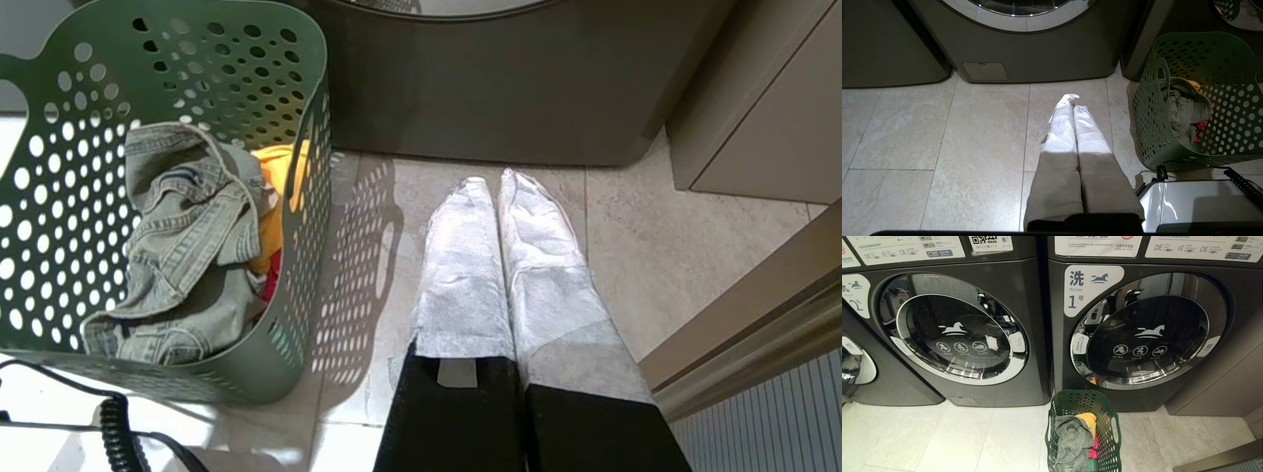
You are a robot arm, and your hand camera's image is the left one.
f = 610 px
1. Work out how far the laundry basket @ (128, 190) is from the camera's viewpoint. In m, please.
0.731 m
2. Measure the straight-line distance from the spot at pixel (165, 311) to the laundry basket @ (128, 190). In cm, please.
15.6 cm
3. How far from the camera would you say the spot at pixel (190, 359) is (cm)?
70.8 cm
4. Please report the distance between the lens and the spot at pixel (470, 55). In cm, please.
66.6 cm
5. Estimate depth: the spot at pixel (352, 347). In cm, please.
81.2 cm
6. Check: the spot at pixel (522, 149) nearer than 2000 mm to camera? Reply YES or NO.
YES
